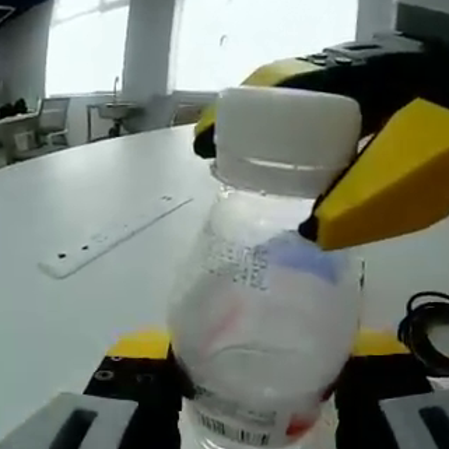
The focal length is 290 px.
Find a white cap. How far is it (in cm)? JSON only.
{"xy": [286, 140], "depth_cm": 5.6}
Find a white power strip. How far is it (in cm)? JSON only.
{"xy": [69, 260], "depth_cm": 28.7}
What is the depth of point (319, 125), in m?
0.055
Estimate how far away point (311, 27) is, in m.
2.191
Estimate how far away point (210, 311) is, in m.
0.070
